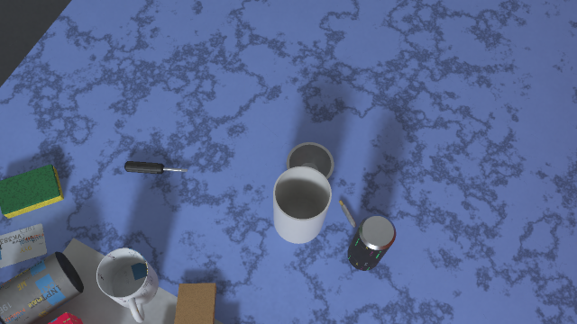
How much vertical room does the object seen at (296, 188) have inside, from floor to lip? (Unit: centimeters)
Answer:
12.1
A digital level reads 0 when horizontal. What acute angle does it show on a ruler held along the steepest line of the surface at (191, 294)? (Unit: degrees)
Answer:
22
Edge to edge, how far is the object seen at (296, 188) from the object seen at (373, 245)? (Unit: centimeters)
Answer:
5.2
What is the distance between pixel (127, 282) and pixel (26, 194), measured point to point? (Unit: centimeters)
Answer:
22.3
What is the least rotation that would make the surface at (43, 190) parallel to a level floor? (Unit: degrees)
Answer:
0
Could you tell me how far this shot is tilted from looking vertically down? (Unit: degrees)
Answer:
24
